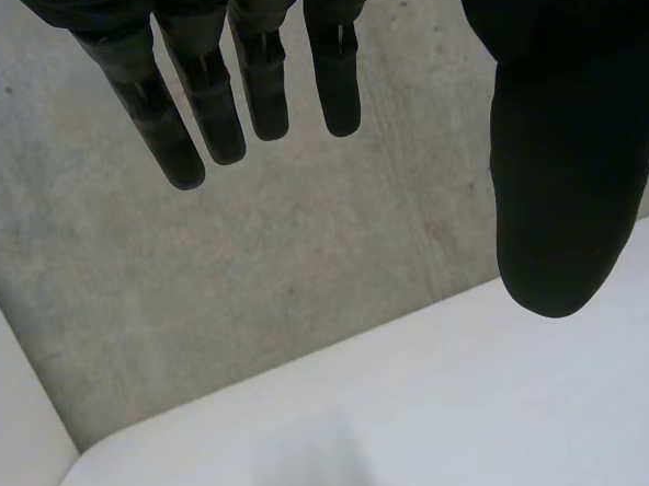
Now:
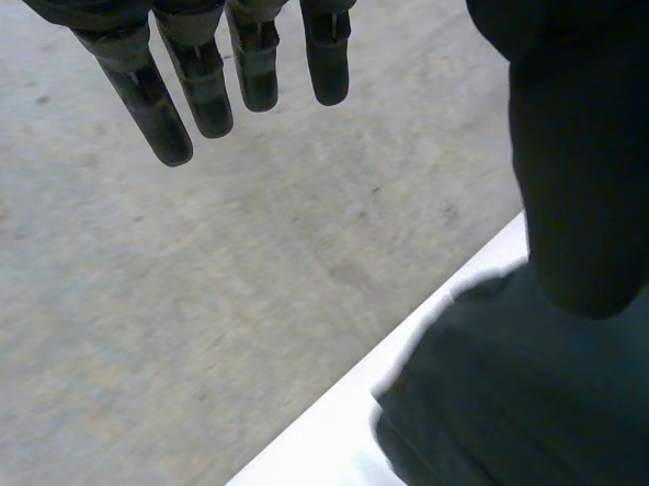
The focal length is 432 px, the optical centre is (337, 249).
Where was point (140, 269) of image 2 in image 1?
[276, 172]
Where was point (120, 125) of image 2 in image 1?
[297, 42]
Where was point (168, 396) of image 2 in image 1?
[265, 280]
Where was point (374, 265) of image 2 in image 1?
[464, 233]
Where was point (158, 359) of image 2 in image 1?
[267, 249]
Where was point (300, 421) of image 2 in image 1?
[360, 338]
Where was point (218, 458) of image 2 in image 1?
[288, 341]
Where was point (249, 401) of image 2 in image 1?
[325, 307]
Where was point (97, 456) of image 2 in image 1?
[201, 306]
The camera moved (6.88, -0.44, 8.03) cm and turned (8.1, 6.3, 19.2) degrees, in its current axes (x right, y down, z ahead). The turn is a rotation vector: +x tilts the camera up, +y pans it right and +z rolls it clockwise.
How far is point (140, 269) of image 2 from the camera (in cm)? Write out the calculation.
Match in image 1: (276, 172)
Lens distortion: small
Corrected for the turn = (276, 172) rotated by (-8.1, -6.3, -19.2) degrees = (216, 264)
Shift in x = 216 − 140 = 76 px
Pixels from centre = 216 − 337 = -121 px
Depth = (focal length × move right − pixels from centre × move ahead) ÷ shift = (432 × 6.88 − (-121) × 8.03) ÷ 76 = (2972.16 − (-971.63)) ÷ 76 = 3943.79 ÷ 76 = 51.9 cm
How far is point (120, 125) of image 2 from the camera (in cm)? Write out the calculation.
Match in image 1: (297, 42)
Lens distortion: small
Corrected for the turn = (297, 42) rotated by (-8.1, -6.3, -19.2) degrees = (198, 139)
Shift in x = 198 − 120 = 78 px
Pixels from centre = 198 − 337 = -139 px
Depth = (focal length × move right − pixels from centre × move ahead) ÷ shift = (432 × 6.88 − (-139) × 8.03) ÷ 78 = (2972.16 − (-1116.17)) ÷ 78 = 4088.33 ÷ 78 = 52.4 cm
